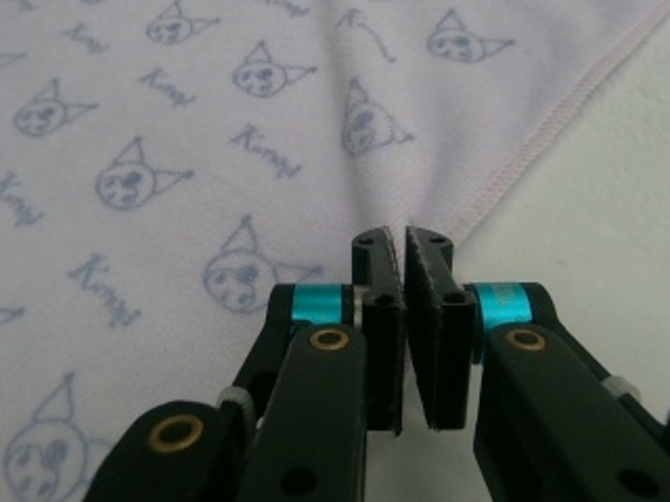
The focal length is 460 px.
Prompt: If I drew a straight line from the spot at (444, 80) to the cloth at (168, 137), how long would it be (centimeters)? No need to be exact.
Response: Roughly 9 cm

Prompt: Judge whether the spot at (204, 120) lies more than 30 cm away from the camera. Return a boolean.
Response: False

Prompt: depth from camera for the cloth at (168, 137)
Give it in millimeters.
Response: Roughly 147 mm

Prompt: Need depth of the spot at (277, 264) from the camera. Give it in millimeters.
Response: Roughly 115 mm

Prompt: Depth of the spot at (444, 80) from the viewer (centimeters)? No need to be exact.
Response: Roughly 16 cm

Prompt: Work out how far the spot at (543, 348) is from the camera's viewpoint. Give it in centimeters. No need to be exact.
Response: Roughly 6 cm

